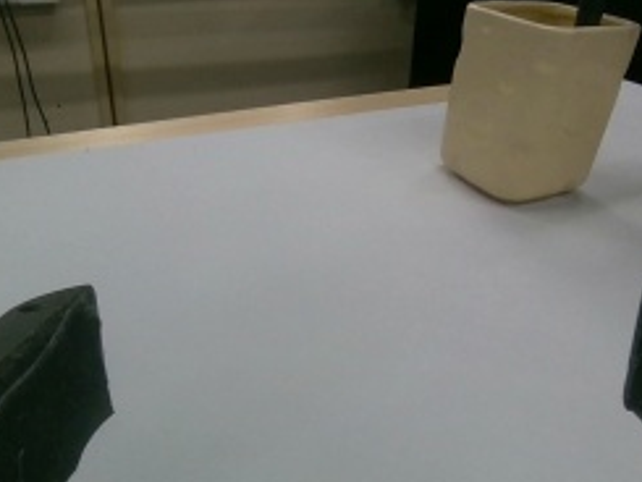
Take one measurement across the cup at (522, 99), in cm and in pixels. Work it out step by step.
Physical size ≈ 9.7 cm
Edge pixels: (452, 85), (608, 118)
Size in pixels = √((608 - 452)² + (118 - 85)²) = 159 px
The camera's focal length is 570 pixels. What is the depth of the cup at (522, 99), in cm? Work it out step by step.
Distance = focal length × physical size / size in pixels = 570 × 9.7 / 159 = 34.8 cm
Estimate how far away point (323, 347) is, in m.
0.244
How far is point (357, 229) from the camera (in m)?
0.329
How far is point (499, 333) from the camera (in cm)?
25.9
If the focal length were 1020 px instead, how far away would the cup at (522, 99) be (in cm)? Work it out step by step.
Distance = focal length × physical size / size in pixels = 1020 × 9.7 / 159 = 62.2 cm
